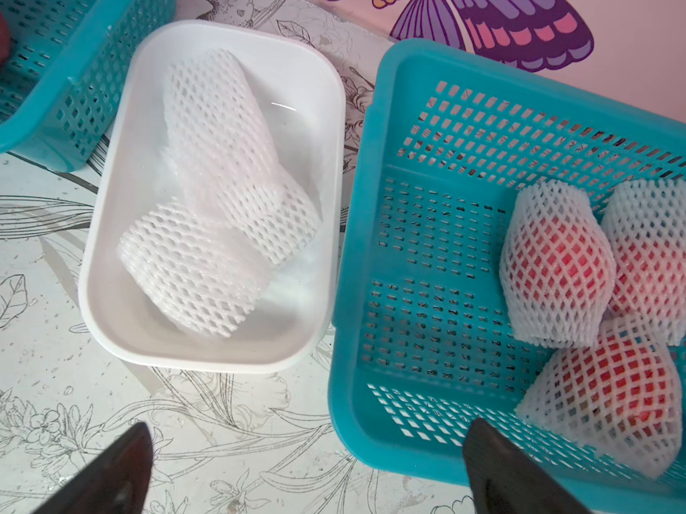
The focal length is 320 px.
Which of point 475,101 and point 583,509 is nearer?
point 583,509

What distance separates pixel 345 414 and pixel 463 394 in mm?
167

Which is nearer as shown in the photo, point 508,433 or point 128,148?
point 128,148

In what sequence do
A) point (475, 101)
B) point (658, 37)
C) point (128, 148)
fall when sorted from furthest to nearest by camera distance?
point (658, 37), point (475, 101), point (128, 148)

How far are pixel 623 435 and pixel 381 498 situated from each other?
0.584 feet

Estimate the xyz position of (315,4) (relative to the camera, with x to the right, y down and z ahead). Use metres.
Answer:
(-0.035, -0.281, 0.381)

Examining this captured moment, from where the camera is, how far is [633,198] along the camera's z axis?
313 millimetres

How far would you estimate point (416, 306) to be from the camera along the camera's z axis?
0.990ft

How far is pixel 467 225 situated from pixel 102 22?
33.0 cm

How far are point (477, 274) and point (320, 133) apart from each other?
0.652 feet

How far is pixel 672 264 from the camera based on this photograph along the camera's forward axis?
28.4 cm

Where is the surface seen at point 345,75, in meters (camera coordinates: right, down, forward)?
(0.001, -0.181, 0.343)

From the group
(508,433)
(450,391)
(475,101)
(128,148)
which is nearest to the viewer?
(128,148)

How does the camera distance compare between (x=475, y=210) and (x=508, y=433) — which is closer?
(x=508, y=433)

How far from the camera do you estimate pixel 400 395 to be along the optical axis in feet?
0.842

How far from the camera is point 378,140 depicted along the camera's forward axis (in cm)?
21.0

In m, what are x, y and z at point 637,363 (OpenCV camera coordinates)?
(0.218, 0.075, 0.263)

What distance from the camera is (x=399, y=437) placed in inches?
7.11

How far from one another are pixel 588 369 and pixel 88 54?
0.409 m

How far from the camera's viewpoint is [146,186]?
0.786 ft

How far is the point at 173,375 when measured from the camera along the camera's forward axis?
0.240m

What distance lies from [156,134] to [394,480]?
1.090ft

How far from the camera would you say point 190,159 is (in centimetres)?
22.9
